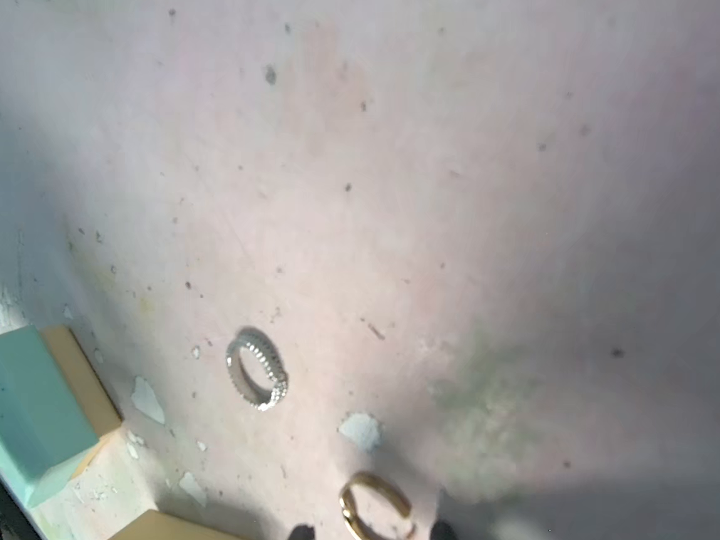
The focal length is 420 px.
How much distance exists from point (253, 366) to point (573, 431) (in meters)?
0.08

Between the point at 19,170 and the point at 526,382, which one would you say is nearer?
the point at 526,382

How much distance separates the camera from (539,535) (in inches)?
3.13

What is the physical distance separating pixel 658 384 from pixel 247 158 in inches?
3.47

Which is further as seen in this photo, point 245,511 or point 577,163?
point 245,511

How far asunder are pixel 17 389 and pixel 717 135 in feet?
0.68

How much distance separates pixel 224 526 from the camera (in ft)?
0.49

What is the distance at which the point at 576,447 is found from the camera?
2.82 inches

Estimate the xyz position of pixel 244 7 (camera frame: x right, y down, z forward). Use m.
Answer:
(-0.023, -0.049, 0.089)

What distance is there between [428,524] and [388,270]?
57 mm

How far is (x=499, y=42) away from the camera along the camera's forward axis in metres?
0.07

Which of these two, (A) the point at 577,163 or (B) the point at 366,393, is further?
(B) the point at 366,393

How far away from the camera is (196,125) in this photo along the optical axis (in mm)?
105

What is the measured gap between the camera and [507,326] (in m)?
0.07

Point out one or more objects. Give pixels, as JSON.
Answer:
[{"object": "beaded silver ring", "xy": [259, 369]}, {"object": "gold ring", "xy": [375, 514]}]

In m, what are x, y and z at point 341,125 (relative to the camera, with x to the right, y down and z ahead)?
(-0.004, -0.025, 0.083)

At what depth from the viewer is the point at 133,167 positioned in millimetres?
125

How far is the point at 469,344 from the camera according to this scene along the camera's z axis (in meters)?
0.08
